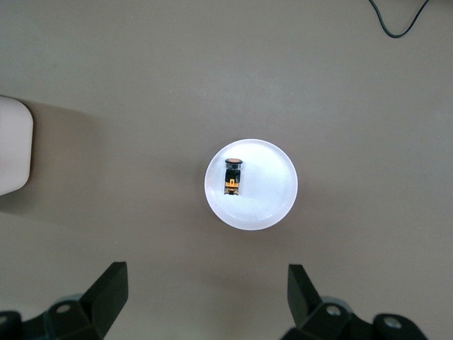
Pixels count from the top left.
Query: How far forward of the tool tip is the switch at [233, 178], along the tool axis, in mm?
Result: 366
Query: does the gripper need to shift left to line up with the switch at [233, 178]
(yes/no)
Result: No.
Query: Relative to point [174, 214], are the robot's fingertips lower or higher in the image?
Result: Lower.
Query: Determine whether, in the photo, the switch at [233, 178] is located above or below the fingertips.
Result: Above.
